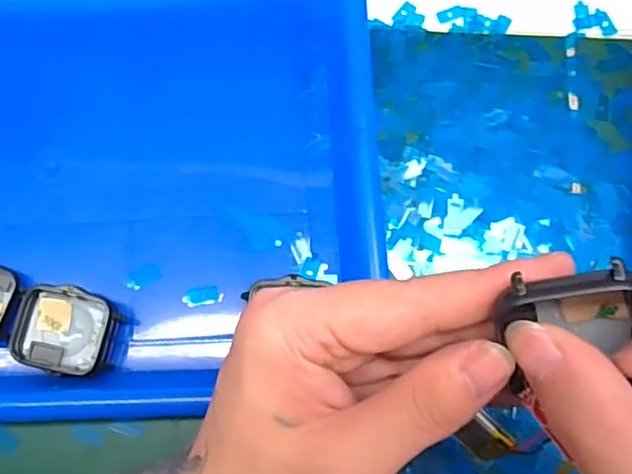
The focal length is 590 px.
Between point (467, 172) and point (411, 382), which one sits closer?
point (411, 382)

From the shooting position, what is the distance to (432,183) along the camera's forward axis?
0.304 m

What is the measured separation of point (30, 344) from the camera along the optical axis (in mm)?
269

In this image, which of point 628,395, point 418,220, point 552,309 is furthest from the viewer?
point 418,220

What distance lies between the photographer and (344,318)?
16.7cm

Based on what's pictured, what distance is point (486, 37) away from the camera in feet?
1.071

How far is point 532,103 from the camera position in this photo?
0.315 m

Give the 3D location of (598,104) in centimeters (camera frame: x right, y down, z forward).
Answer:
(14.7, -6.9, 31.6)

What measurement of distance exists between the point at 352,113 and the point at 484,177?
0.076 meters

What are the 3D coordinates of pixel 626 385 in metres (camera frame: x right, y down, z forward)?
(0.076, 0.036, 0.149)

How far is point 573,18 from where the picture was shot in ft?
1.078

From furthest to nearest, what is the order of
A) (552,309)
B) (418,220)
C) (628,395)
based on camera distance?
1. (418,220)
2. (552,309)
3. (628,395)

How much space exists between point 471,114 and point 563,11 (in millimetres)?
81

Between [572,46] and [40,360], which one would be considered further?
[572,46]

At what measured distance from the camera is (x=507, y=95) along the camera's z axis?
0.316 m

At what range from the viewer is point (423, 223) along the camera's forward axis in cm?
29.9

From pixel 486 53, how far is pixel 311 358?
224mm

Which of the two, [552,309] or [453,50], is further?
[453,50]

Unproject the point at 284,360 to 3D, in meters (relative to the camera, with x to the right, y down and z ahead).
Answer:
(-0.009, 0.035, 0.168)

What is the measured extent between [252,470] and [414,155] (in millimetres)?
189

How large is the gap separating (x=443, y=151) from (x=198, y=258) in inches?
5.39

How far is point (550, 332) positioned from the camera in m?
0.156

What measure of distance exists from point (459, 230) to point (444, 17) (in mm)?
121
